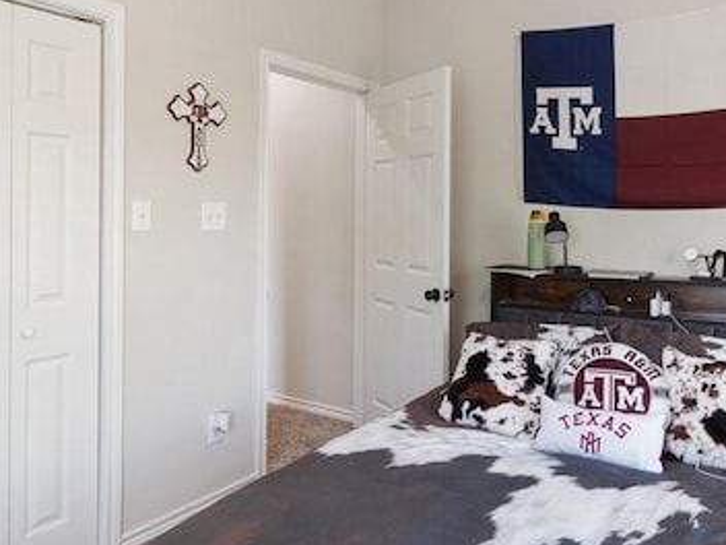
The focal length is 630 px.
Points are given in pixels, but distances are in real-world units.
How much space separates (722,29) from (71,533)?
331 centimetres

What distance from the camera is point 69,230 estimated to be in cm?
241

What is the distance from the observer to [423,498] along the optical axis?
158cm

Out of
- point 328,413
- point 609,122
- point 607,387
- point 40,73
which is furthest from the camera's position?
point 328,413

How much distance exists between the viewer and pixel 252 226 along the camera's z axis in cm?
303

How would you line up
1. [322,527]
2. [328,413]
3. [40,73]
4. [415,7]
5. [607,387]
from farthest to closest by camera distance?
1. [328,413]
2. [415,7]
3. [40,73]
4. [607,387]
5. [322,527]

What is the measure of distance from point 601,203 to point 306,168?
6.64ft

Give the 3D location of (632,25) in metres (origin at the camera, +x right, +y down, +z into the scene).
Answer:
(1.26, -1.15, 2.76)

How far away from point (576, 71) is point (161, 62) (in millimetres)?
1887

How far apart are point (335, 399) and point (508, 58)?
237 centimetres

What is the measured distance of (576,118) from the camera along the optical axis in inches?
116

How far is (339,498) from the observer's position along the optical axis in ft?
5.22

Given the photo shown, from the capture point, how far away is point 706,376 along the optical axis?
188cm

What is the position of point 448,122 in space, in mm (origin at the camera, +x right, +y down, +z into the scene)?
(420, -723, 2962)

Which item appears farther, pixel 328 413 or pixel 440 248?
pixel 328 413

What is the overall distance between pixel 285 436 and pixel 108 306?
166 cm

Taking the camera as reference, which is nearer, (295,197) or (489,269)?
(489,269)

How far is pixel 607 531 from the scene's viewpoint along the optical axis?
139 cm

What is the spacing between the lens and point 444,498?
1.58 meters

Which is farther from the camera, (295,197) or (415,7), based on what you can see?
(295,197)

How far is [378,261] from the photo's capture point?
359 centimetres

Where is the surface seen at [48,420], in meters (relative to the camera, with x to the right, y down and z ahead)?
(-1.10, 0.52, 2.41)

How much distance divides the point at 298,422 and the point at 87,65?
97.9 inches
